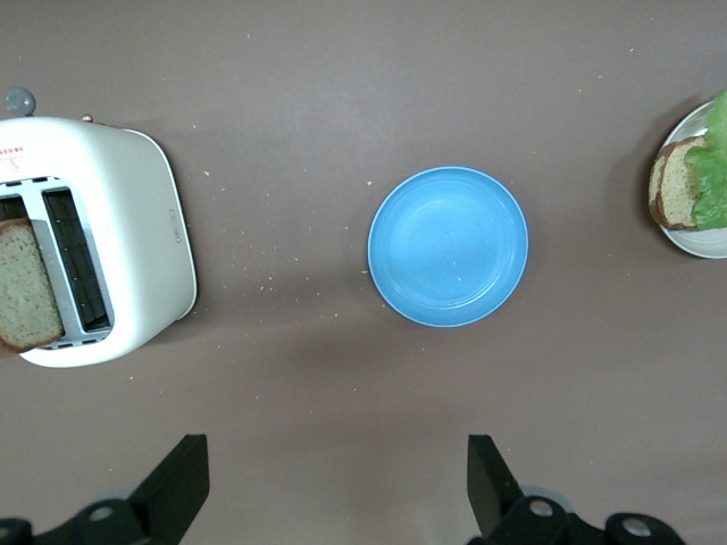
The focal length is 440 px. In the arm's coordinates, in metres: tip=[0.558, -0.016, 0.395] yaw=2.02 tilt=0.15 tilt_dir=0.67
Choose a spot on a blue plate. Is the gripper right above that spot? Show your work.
Blue plate: pixel (448, 237)
Going straight down, the gripper lands at: (348, 252)
Offset right in the image ≈ 0.126 m
Offset up in the image ≈ 0.015 m
Image right, in the arm's axes = (cos(yaw), sin(yaw)) = (cos(2.02), sin(2.02)) = (-0.434, 0.901)
Image up, in the arm's axes = (-sin(yaw), cos(yaw)) = (-0.901, -0.434)
Move = offset right · image right + offset up · image up = 0.126 · (-0.434, 0.901) + 0.015 · (-0.901, -0.434) = (-0.068, 0.107) m
Target = tip + move = (0.558, -0.016) + (-0.068, 0.107) = (0.490, 0.091) m
Distance to move = √((-0.068)² + 0.107²) = 0.127 m
Lined up (within 0.02 m)? 0.127 ≥ 0.02, so no
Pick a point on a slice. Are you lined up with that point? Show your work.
Slice: pixel (31, 324)
Going straight down, the gripper lands at: (348, 252)
Offset right in the image ≈ -0.263 m
Offset up in the image ≈ -0.019 m
Image right, in the arm's axes = (cos(yaw), sin(yaw)) = (cos(2.02), sin(2.02)) = (-0.434, 0.901)
Image up, in the arm's axes = (-sin(yaw), cos(yaw)) = (-0.901, -0.434)
Move = offset right · image right + offset up · image up = -0.263 · (-0.434, 0.901) + (-0.019) · (-0.901, -0.434) = (0.131, -0.229) m
Target = tip + move = (0.558, -0.016) + (0.131, -0.229) = (0.689, -0.245) m
Distance to move = √(0.131² + (-0.229)²) = 0.264 m
Lined up (within 0.02 m)? 0.264 ≥ 0.02, so no
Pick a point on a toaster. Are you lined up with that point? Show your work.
Toaster: pixel (94, 187)
Going straight down, the gripper lands at: (348, 252)
Offset right in the image ≈ -0.212 m
Offset up in the image ≈ 0.091 m
Image right, in the arm's axes = (cos(yaw), sin(yaw)) = (cos(2.02), sin(2.02)) = (-0.434, 0.901)
Image up, in the arm's axes = (-sin(yaw), cos(yaw)) = (-0.901, -0.434)
Move = offset right · image right + offset up · image up = -0.212 · (-0.434, 0.901) + 0.091 · (-0.901, -0.434) = (0.010, -0.231) m
Target = tip + move = (0.558, -0.016) + (0.010, -0.231) = (0.568, -0.247) m
Distance to move = √(0.010² + (-0.231)²) = 0.231 m
Lined up (within 0.02 m)? 0.231 ≥ 0.02, so no
